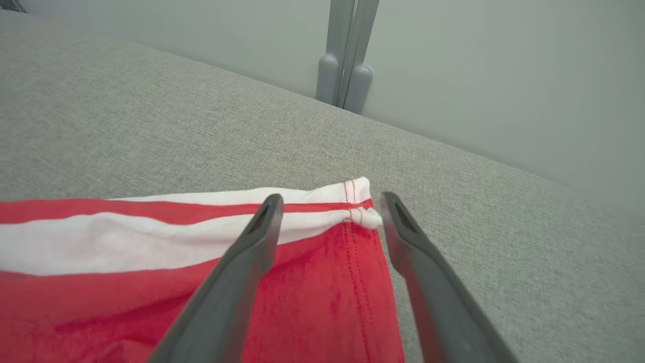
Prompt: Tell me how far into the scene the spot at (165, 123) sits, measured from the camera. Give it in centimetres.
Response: Its depth is about 20.0 centimetres.

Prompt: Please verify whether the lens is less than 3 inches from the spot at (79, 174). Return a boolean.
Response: False

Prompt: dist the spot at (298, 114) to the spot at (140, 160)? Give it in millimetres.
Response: It's about 131 millimetres.

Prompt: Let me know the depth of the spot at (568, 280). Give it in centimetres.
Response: The camera is 17.8 centimetres from the spot at (568, 280).

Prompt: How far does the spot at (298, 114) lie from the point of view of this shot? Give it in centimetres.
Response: It's 23.3 centimetres away.

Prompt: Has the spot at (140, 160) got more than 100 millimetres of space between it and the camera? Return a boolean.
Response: True

